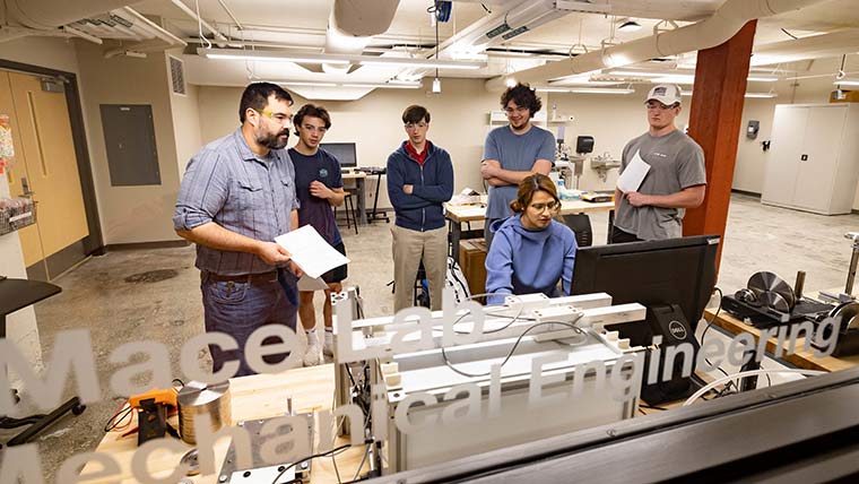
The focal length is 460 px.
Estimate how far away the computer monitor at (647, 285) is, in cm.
119.0
